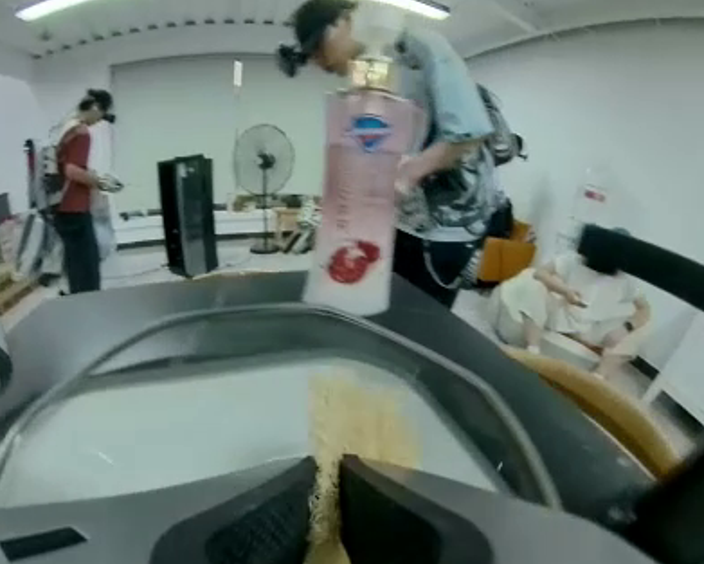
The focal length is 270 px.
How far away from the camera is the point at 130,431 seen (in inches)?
4.62

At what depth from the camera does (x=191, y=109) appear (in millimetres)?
3140

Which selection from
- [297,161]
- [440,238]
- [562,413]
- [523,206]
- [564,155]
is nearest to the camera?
[562,413]

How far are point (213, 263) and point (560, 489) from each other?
2.66m

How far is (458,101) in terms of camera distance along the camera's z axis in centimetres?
62.3

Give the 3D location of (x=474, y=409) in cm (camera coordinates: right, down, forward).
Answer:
(7.9, 7.8, 15.2)

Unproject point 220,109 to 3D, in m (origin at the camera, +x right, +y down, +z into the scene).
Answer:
(-1.749, -2.430, 3.278)

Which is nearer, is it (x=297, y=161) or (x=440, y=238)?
(x=440, y=238)

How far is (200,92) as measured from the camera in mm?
3101

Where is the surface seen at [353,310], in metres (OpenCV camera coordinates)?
(0.002, 0.026, 0.244)

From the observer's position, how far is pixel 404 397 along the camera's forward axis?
0.566ft

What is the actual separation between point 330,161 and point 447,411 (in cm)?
20.1

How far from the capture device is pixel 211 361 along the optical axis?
178mm

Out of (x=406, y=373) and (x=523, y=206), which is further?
(x=523, y=206)

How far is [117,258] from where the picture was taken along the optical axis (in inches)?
113.16

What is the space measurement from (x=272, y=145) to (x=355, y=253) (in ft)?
10.59

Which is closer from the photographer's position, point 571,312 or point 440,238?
point 440,238

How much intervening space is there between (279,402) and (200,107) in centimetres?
439.5

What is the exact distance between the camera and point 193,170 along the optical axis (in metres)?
1.93

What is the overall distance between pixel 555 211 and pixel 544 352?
1.59 metres

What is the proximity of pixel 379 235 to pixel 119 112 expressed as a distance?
15.292ft

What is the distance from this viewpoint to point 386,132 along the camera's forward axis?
0.648 feet

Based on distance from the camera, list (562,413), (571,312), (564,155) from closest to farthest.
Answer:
1. (562,413)
2. (571,312)
3. (564,155)
